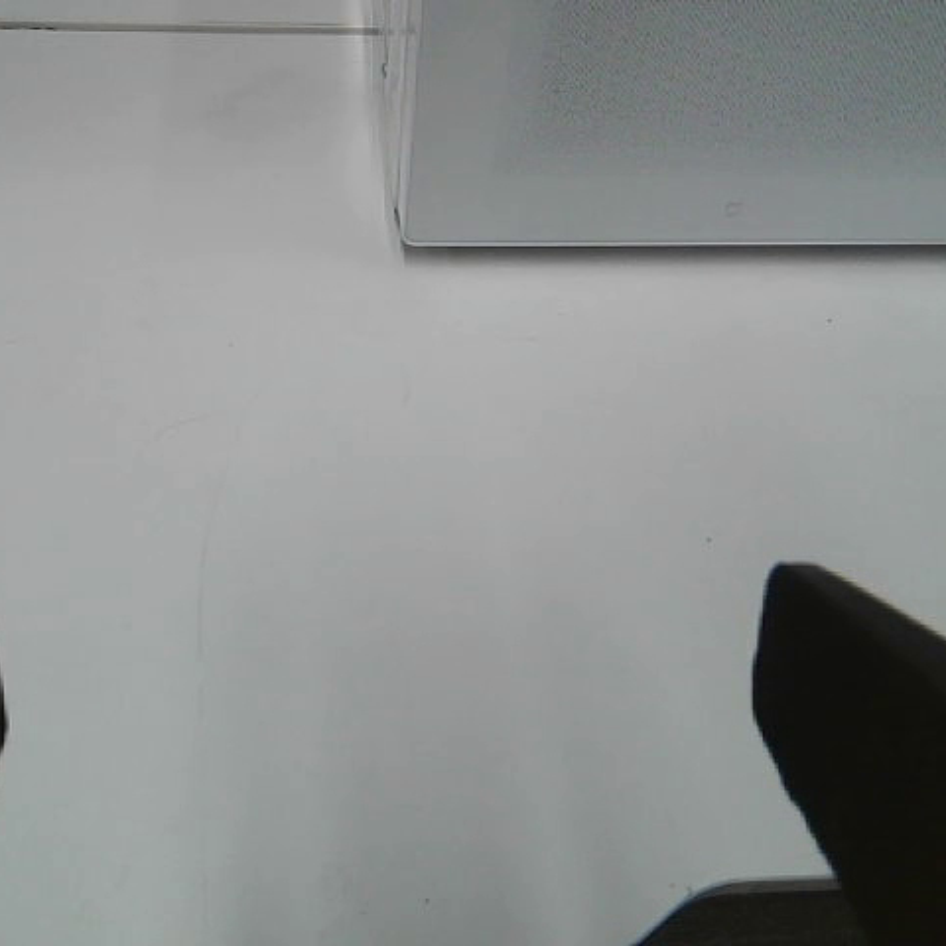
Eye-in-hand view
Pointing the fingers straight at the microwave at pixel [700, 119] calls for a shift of 159 millimeters right and 45 millimeters up.
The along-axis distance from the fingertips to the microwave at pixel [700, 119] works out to 389 millimeters.
